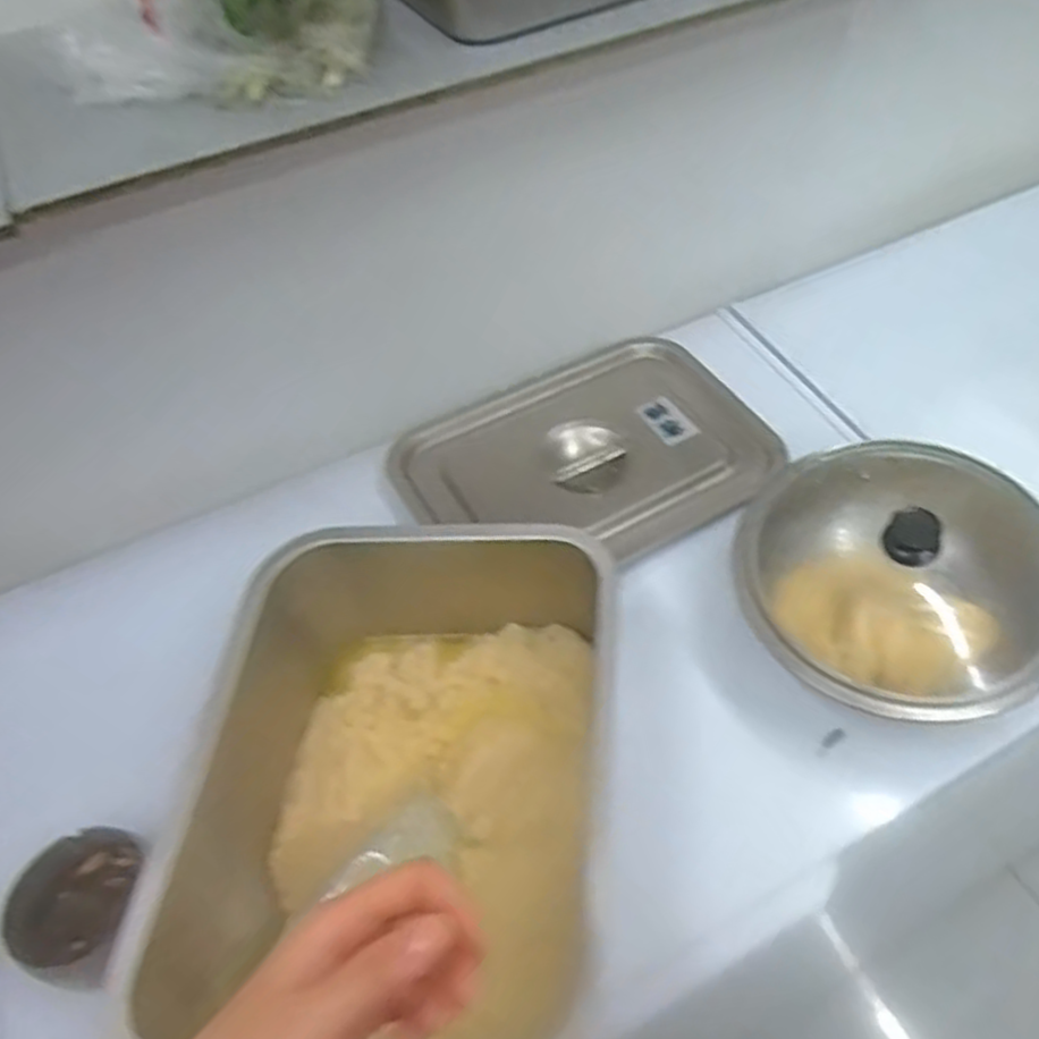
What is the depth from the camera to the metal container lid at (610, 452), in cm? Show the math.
Edge pixels: (417, 523), (733, 393)
Real size parallel to the image plane ≈ 33.9 cm
Size in the image = √((733 - 417)² + (523 - 393)²) = 342 px
Focal length ≈ 850 px
Distance from the camera = focal length · real size / size in the image = 850 · 33.9 / 342 = 84.3 cm
